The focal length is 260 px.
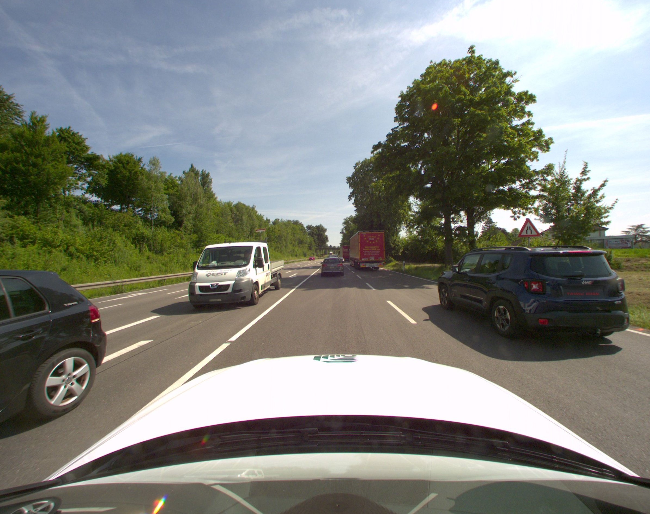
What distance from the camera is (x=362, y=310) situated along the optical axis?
734cm

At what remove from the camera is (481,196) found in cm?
1973

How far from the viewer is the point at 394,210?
4148 cm

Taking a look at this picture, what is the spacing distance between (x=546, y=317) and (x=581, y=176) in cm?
1679

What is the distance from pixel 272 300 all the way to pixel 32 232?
71.5ft

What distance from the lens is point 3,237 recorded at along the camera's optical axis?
18.2m

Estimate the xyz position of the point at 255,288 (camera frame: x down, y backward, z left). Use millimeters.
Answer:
(1016, -8810, 2299)

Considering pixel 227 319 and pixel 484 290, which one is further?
pixel 227 319

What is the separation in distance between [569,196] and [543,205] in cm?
287

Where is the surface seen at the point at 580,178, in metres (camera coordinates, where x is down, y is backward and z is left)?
(-4.48, -14.87, -14.77)

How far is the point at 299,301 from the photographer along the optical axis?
9.12 meters

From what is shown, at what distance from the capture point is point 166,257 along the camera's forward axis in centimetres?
3265

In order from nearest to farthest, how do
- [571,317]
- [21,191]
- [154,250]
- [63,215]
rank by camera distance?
[571,317] < [21,191] < [63,215] < [154,250]

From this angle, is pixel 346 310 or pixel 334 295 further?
pixel 334 295

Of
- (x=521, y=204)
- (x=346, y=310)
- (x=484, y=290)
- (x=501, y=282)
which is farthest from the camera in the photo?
(x=521, y=204)

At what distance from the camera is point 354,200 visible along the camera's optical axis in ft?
140

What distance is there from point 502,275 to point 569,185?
15.5 metres

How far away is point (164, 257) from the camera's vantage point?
33072 mm

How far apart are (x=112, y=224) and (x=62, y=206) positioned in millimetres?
4297

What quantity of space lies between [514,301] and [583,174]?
16.5 metres

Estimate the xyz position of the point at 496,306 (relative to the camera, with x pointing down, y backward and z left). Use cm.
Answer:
(93, -498, -329)

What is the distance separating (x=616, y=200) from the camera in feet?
44.6

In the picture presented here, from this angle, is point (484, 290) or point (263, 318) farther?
point (263, 318)
